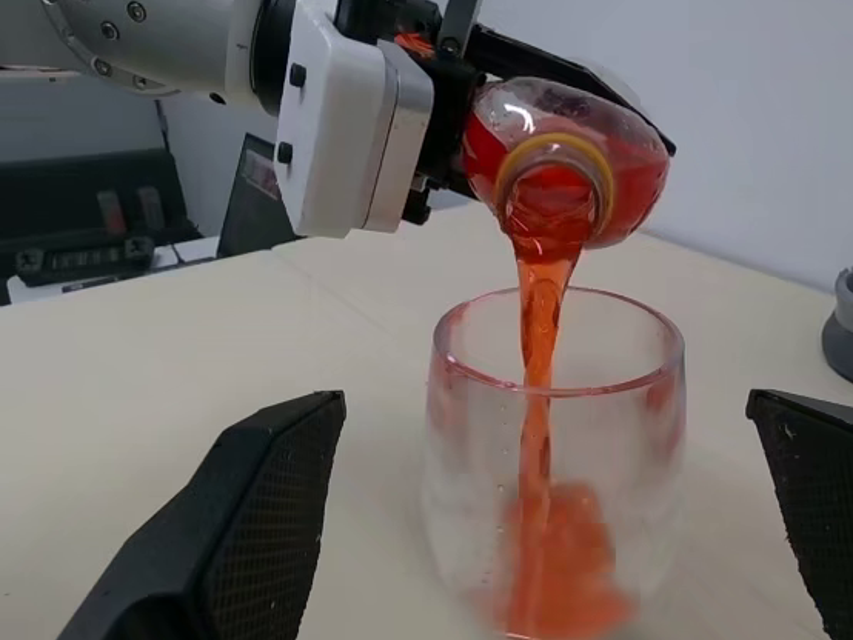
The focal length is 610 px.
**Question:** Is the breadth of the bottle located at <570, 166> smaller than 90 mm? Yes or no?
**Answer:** Yes

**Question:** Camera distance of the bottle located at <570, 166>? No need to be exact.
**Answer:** 156 mm

